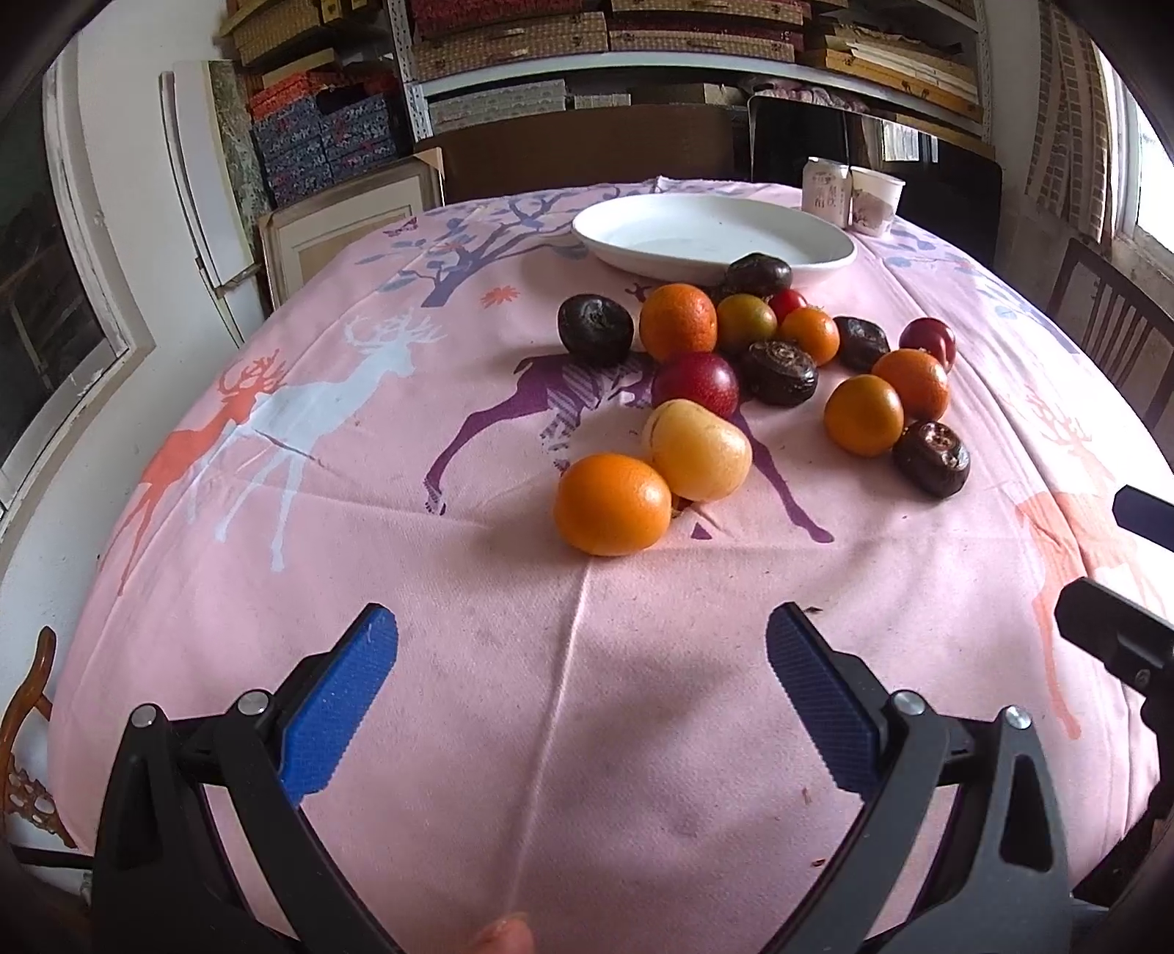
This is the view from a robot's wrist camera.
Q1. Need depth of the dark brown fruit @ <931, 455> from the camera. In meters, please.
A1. Its depth is about 0.155 m.

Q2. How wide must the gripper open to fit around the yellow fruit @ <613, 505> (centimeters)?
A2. That'd be about 4.0 cm.

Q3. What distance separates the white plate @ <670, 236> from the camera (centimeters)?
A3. Approximately 39.2 cm.

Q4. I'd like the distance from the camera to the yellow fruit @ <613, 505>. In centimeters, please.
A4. Approximately 14.6 cm.

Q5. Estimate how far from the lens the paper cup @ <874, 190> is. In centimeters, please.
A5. Its depth is about 37.1 cm.

